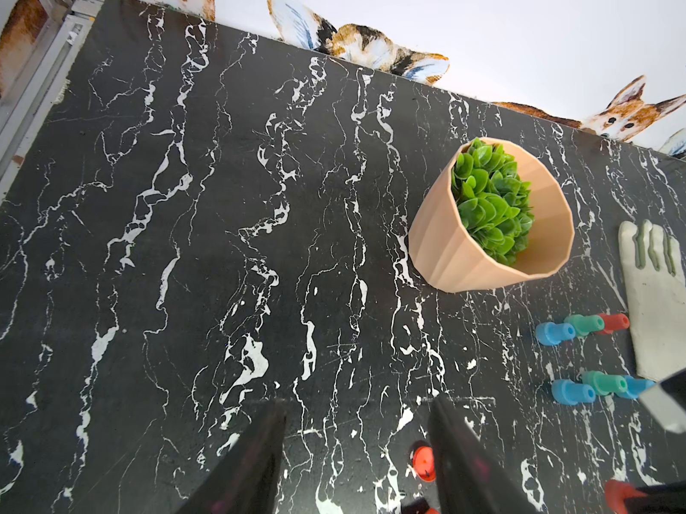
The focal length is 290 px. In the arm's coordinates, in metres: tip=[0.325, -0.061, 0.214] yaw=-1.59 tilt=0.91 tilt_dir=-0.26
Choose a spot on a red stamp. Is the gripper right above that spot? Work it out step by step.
Red stamp: at (612, 321)
Going straight down, the gripper lands at: (298, 394)
Error right in the image ≈ 0.387 m
Error up in the image ≈ 0.076 m
Image right, in the arm's axes = (cos(yaw), sin(yaw)) = (cos(-1.59), sin(-1.59)) = (-0.019, -1.000)
Image up, in the arm's axes = (-sin(yaw), cos(yaw)) = (1.000, -0.019)
Move = error right × image right + error up × image up = 0.387 × (-0.019, -1.000) + 0.076 × (1.000, -0.019) = (0.069, -0.388) m
Target = tip + move = (0.325, -0.061) + (0.069, -0.388) = (0.394, -0.449) m
Length of the move = √(0.069² + (-0.388)²) = 0.394 m
Lined up (within 0.02 m)? 0.394 ≥ 0.02, so no
